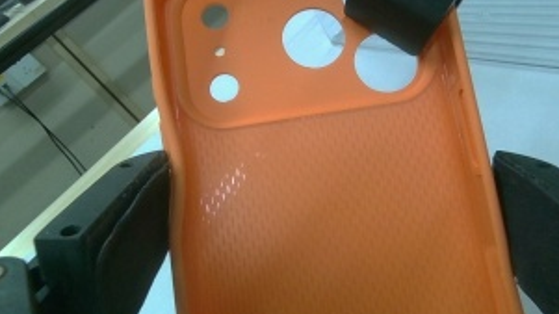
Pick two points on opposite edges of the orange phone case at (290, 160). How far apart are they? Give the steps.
Physical size ≈ 6.7 cm
Edge pixels: (173, 173), (482, 140)
Size in pixels = sqrt((482 - 173)^2 + (173 - 140)^2) = 311 px
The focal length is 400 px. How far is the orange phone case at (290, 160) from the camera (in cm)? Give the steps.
Depth = focal length * physical size / size in pixels = 400 * 6.7 / 311 = 8.6 cm
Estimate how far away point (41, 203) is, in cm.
134.7
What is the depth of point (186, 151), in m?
0.093
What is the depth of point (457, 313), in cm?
8.5
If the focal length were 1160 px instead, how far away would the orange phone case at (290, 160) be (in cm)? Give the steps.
Depth = focal length * physical size / size in pixels = 1160 * 6.7 / 311 = 25.0 cm
